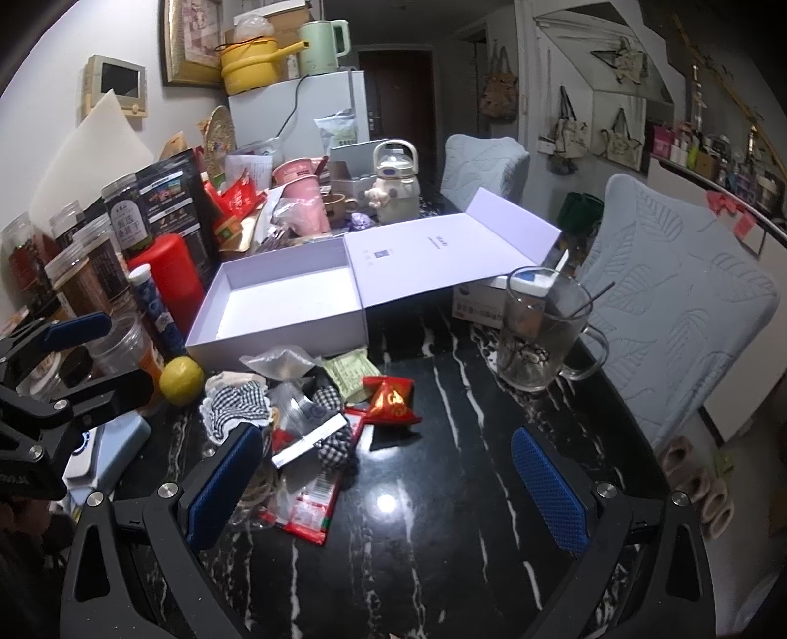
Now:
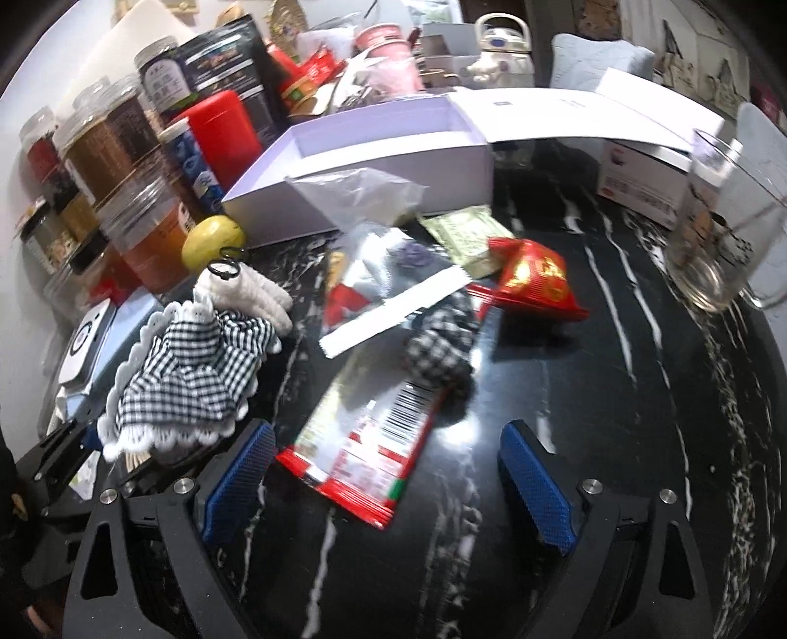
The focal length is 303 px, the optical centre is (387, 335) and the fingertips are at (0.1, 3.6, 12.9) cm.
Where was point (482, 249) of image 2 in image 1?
[360, 384]
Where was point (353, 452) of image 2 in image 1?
[300, 507]
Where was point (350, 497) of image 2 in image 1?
[302, 530]
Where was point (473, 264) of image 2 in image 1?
[355, 394]
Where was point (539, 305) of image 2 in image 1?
[389, 420]
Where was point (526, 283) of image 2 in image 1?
[381, 409]
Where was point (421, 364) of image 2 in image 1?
[324, 462]
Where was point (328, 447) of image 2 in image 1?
[285, 506]
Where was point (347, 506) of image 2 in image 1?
[301, 534]
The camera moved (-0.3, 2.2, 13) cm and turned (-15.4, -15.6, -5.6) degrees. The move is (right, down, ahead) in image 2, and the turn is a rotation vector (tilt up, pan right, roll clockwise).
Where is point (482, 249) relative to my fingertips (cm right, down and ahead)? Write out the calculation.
In image 1: (360, 384)
Lens distortion: too large to triangulate
Estimated depth ≈ 17.9 cm
Right of the camera ≈ 6.0 cm
Down from the camera ≈ -5.4 cm
Offset = (right, down, depth) - fingertips = (6.0, -5.4, 17.9) - (0.1, 3.6, 12.9) = (5.9, -9.0, 5.0) cm
Would closing now pinch that exact spot? no
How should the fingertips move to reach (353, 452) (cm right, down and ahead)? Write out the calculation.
In image 1: (300, 507)
Lens distortion: too large to triangulate
Estimated depth ≈ 12.6 cm
Right of the camera ≈ -1.5 cm
Down from the camera ≈ 5.2 cm
Offset = (right, down, depth) - fingertips = (-1.5, 5.2, 12.6) - (0.1, 3.6, 12.9) = (-1.6, 1.6, -0.3) cm
Would closing now pinch that exact spot? maybe
